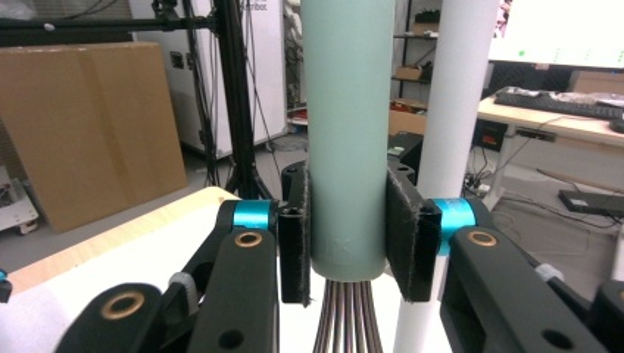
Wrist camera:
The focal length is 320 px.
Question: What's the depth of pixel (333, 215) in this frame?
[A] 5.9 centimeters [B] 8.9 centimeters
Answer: [B] 8.9 centimeters

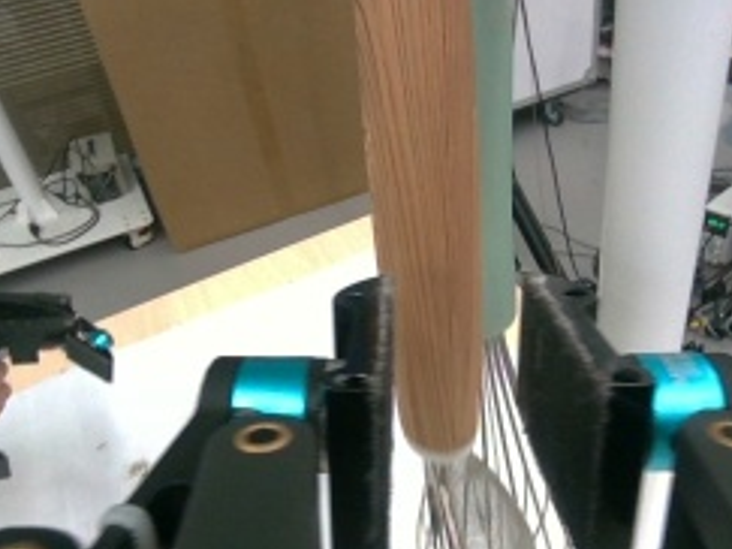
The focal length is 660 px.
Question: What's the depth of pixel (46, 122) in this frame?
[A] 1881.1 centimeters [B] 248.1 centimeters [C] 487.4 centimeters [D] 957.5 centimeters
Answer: [B] 248.1 centimeters

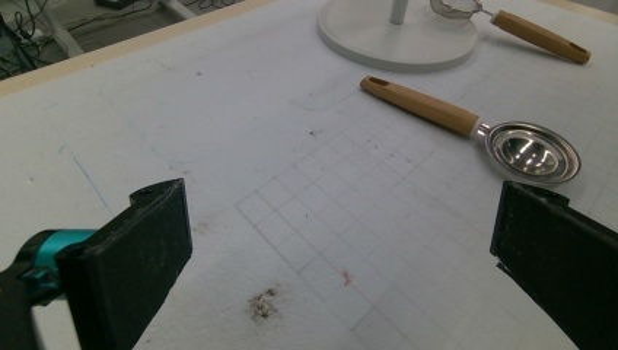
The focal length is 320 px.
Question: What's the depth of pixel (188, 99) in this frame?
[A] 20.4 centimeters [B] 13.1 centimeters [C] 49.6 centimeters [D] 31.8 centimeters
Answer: [D] 31.8 centimeters

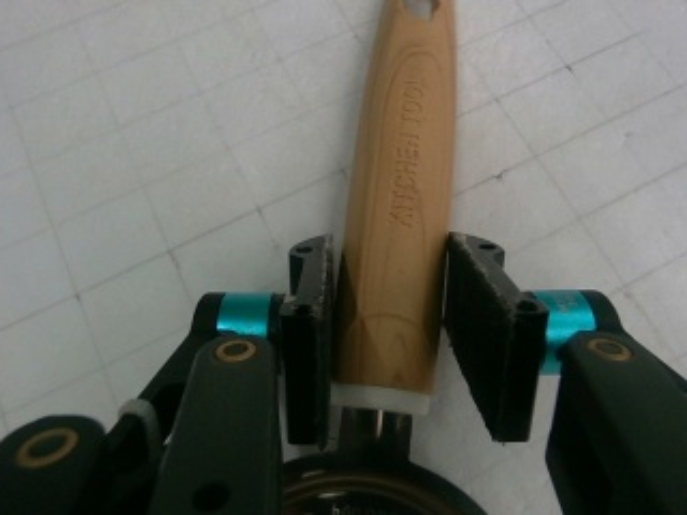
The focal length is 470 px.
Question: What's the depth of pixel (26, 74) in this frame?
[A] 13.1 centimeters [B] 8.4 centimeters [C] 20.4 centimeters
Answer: [A] 13.1 centimeters

